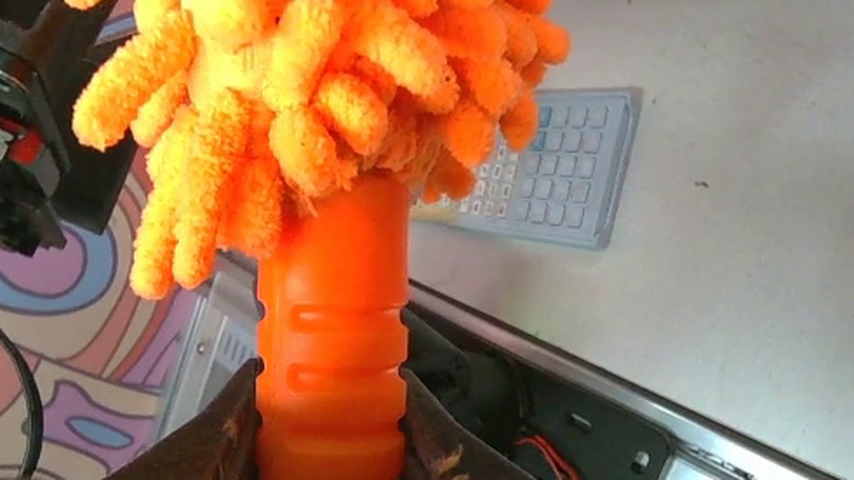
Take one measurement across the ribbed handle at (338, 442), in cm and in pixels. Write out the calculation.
Physical span: about 2.2 cm
Opposite edges: (257, 441), (401, 443)
Apparent span = sqrt((401 - 257)^2 + (443 - 441)^2) = 144 px
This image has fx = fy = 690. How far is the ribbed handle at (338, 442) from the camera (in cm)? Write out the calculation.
Distance = focal length * physical span / apparent span = 690 * 2.2 / 144 = 10.5 cm
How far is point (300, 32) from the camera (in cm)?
8.6
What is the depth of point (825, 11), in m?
0.299
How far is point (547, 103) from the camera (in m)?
0.375
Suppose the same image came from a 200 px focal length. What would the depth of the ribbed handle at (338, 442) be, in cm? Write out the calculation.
Distance = focal length * physical span / apparent span = 200 * 2.2 / 144 = 3.1 cm
